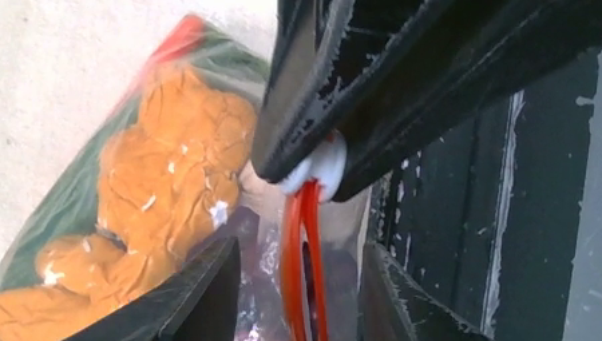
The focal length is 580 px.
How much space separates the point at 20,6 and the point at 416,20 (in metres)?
0.307

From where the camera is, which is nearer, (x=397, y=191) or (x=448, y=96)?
(x=448, y=96)

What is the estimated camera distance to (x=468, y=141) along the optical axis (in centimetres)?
33.5

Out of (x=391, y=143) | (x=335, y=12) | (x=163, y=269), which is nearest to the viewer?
(x=335, y=12)

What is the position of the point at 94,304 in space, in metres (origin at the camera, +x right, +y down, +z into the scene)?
(-0.072, 0.046, 0.205)

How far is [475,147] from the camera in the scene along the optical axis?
13.18 inches

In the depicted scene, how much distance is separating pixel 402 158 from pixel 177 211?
0.388 feet

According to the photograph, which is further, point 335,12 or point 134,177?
point 134,177

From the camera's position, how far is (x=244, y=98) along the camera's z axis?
231 millimetres

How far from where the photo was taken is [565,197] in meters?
0.336

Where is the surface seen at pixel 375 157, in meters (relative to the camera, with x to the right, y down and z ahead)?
(0.014, -0.003, 0.108)

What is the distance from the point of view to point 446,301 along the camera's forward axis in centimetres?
33.6

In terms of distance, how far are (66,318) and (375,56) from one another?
0.555 ft

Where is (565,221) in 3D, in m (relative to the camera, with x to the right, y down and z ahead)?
(0.157, 0.030, 0.336)

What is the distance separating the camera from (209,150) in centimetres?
21.7

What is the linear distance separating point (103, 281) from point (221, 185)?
5.3 centimetres

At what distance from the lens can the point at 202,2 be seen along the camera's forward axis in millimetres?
329

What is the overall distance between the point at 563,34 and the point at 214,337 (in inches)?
3.20

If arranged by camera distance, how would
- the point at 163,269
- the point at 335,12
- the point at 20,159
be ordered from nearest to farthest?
the point at 335,12 → the point at 163,269 → the point at 20,159

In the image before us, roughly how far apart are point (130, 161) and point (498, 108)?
21.6 cm

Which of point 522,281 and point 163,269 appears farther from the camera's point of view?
point 522,281

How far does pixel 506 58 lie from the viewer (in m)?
0.081

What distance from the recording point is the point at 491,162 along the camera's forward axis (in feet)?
1.098
